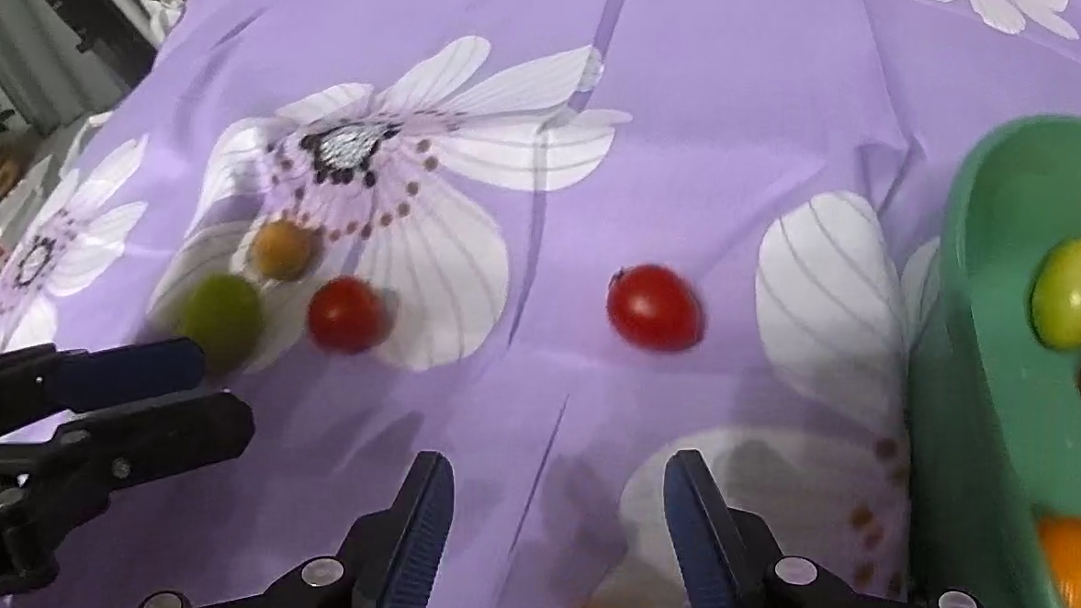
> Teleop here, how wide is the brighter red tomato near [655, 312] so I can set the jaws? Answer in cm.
3.0
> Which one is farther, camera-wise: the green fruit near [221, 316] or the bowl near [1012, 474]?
green fruit
